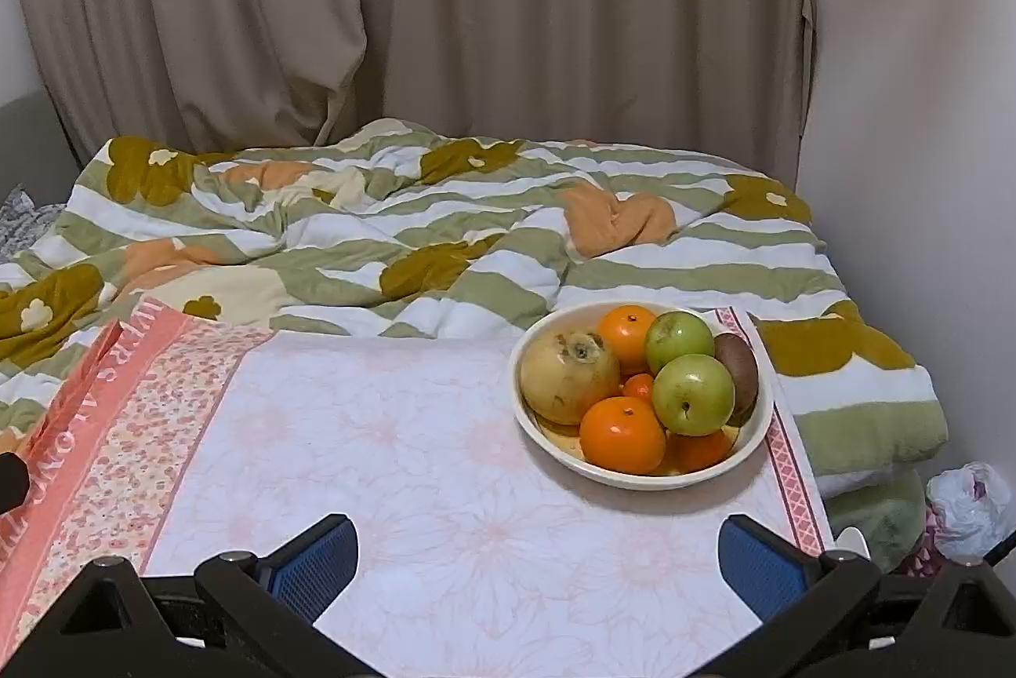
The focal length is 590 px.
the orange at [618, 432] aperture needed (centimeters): 5.6
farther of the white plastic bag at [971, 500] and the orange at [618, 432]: white plastic bag
